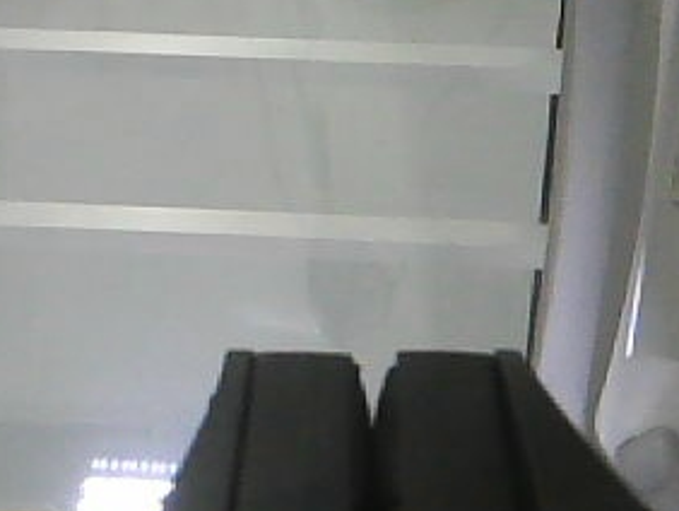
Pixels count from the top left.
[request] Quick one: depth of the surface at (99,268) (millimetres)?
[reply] Roughly 424 millimeters from the viewpoint.
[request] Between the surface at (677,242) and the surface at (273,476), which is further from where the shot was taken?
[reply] It's the surface at (677,242).
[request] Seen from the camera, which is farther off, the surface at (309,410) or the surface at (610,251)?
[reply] The surface at (610,251).
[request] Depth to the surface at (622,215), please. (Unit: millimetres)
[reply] Close to 331 millimeters.
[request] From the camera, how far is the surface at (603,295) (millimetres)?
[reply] Around 344 millimeters.
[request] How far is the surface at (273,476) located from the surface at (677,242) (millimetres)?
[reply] I'd say 297 millimeters.
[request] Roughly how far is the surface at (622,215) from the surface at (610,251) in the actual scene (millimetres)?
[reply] Around 11 millimeters.
